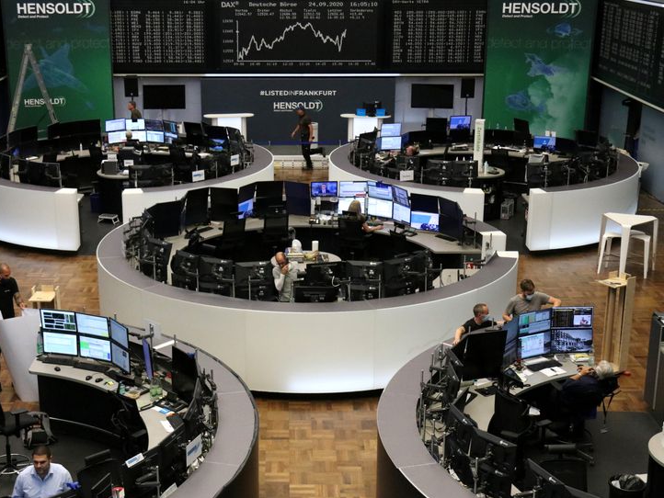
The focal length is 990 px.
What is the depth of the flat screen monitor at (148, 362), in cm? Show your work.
Opposite edges: (146, 338), (150, 381)
Actual span ≈ 39.3 cm
Span in pixels = √((150 − 146)² + (381 − 338)²) = 43 px
Distance from the camera = focal length × actual span / span in pixels = 990 × 39.3 / 43 = 904.8 cm
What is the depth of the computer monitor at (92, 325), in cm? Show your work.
Opposite edges: (76, 322), (108, 328)
Actual span ≈ 32.0 cm
Span in pixels = √((108 − 76)² + (328 − 322)²) = 33 px
Distance from the camera = focal length × actual span / span in pixels = 990 × 32.0 / 33 = 960.0 cm
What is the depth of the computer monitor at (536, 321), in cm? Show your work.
Opposite edges: (518, 325), (551, 318)
Actual span ≈ 33.5 cm
Span in pixels = √((551 − 518)² + (325 − 318)²) = 34 px
Distance from the camera = focal length × actual span / span in pixels = 990 × 33.5 / 34 = 975.4 cm
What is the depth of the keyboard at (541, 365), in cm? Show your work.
Opposite edges: (525, 367), (559, 361)
Actual span ≈ 34.2 cm
Span in pixels = √((559 − 525)² + (367 − 361)²) = 35 px
Distance from the camera = focal length × actual span / span in pixels = 990 × 34.2 / 35 = 967.4 cm
